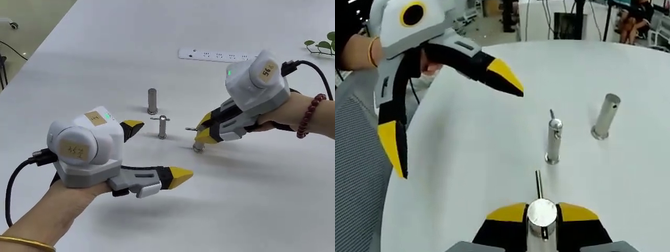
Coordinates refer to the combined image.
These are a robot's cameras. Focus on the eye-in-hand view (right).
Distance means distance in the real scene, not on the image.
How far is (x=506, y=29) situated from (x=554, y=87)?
3479 millimetres

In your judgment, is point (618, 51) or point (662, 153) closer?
point (662, 153)

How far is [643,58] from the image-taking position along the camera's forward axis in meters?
0.346

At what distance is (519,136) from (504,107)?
0.223ft

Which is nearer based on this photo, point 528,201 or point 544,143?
point 528,201

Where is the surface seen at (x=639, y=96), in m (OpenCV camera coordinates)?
(0.266, -0.063, 0.240)

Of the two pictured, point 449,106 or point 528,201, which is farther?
point 449,106

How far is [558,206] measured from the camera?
0.100 metres

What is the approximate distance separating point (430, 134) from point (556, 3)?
6.472ft

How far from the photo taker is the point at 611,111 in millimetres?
161

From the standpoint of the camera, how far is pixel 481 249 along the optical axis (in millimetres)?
54

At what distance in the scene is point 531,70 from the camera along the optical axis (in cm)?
34.3

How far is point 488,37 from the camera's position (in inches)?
114.54

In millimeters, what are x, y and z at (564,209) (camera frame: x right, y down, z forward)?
(38, 55, 92)

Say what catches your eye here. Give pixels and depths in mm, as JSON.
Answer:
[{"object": "pin", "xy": [543, 214], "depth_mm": 100}]

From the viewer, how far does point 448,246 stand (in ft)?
0.467

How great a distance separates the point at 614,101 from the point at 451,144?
0.745 feet

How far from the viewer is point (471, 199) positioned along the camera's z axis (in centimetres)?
17.8
